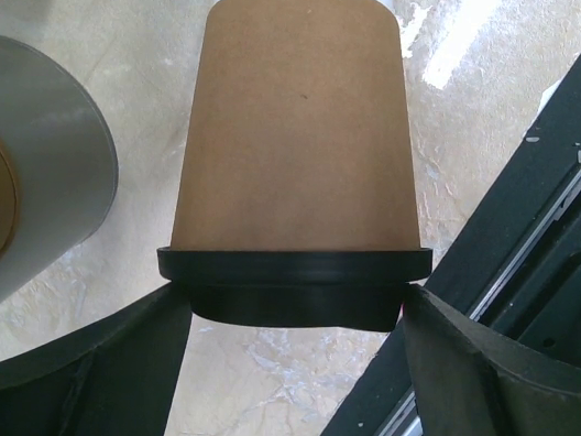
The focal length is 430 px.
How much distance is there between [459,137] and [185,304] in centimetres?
13.6

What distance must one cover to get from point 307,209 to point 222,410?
0.659 feet

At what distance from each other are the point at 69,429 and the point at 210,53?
4.10 inches

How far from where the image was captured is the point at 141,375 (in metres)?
0.106

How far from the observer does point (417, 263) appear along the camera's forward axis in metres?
0.116

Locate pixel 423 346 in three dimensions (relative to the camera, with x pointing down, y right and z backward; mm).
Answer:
(36, 37, -117)

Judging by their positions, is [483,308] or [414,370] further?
[483,308]

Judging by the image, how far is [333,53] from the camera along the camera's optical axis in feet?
0.384

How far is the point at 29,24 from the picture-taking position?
0.623 feet

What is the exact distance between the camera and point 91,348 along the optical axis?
3.46 inches

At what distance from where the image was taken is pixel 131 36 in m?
0.187

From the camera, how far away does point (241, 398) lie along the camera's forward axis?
25.8 centimetres

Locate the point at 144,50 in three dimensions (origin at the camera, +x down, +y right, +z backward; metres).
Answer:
(-0.072, -0.063, -0.189)

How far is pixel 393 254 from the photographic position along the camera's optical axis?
4.36 inches

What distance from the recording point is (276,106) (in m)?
0.114

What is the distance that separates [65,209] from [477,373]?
6.28 inches

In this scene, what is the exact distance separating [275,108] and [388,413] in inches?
8.84

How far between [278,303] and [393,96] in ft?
0.228

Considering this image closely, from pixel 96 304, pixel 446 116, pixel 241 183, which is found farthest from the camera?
pixel 96 304

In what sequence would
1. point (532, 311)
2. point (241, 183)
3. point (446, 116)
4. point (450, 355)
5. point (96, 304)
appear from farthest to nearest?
point (96, 304) > point (532, 311) > point (446, 116) > point (241, 183) > point (450, 355)

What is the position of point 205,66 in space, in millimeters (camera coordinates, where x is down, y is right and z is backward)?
(-46, -26, -133)

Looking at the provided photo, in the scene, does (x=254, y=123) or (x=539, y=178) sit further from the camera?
(x=539, y=178)
